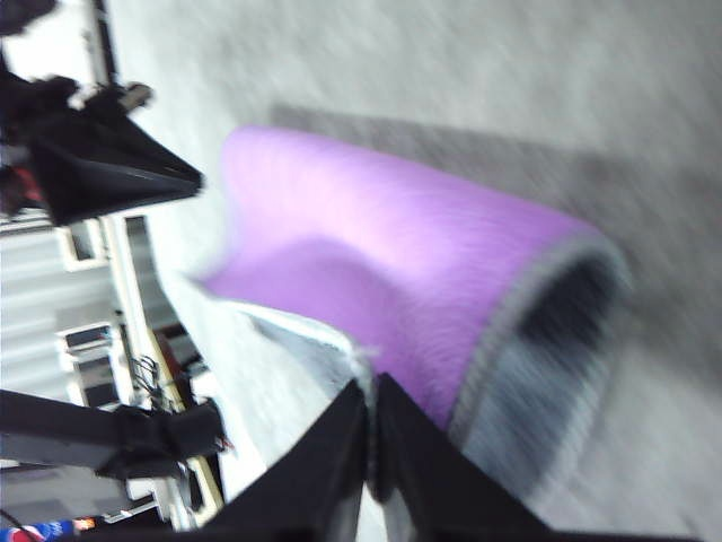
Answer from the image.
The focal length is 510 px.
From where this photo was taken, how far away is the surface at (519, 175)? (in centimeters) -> That's 14.1 cm.
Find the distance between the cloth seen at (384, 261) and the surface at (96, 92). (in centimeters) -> Estimated: 26.0 cm.
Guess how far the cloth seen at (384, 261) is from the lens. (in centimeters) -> The depth is 16.4 cm.
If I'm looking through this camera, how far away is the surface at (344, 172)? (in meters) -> 0.196 m, roughly.
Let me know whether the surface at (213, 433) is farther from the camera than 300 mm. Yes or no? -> yes
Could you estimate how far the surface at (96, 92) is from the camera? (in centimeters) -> Approximately 32.1 cm.
